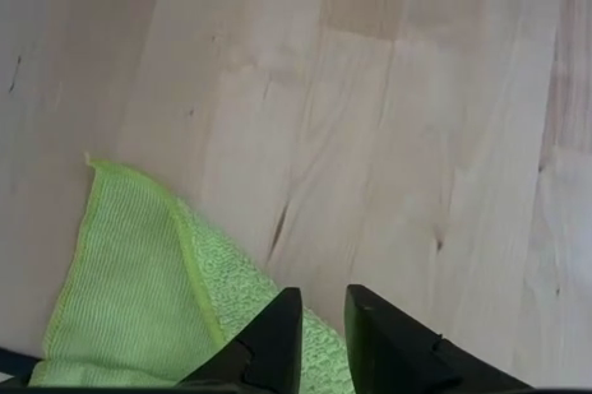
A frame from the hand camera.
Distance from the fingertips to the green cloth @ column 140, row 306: 131 mm.
